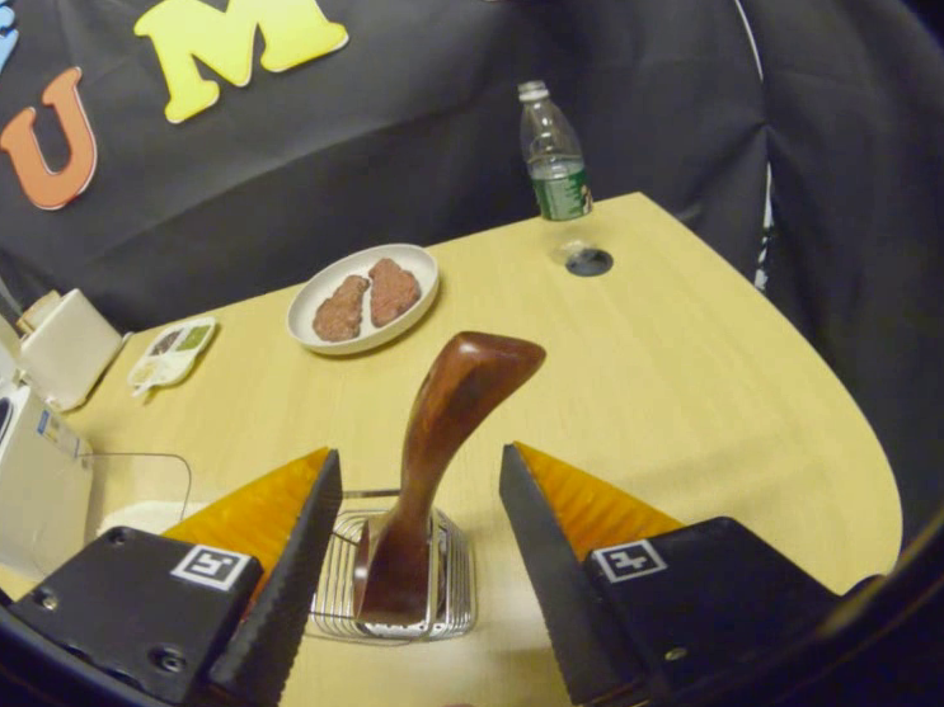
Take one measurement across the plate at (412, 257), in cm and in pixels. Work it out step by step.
True size ~ 20.0 cm
Edges: (292, 336), (436, 265)
Size in the image = sqrt((436 - 292)**2 + (336 - 265)**2) = 161 px
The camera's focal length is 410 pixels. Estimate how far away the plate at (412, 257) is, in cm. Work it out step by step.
Distance = focal length * true size / size in the image = 410 * 20.0 / 161 = 50.9 cm
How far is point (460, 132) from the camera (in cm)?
58.9
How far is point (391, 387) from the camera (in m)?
0.366
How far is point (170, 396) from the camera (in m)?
0.477
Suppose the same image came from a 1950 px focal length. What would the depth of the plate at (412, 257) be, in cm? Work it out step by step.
Distance = focal length * true size / size in the image = 1950 * 20.0 / 161 = 242.2 cm
